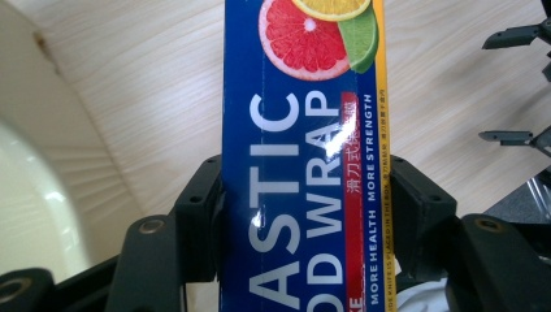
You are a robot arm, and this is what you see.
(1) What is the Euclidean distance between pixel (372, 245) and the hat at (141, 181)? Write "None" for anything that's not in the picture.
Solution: None
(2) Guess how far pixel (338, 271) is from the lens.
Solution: about 0.083 m
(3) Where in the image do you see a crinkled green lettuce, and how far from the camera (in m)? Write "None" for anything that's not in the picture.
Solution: None
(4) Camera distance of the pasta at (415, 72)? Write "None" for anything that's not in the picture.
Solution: None
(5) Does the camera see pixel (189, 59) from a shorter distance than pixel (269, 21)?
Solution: no
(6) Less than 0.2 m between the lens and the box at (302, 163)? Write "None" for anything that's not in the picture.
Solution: yes
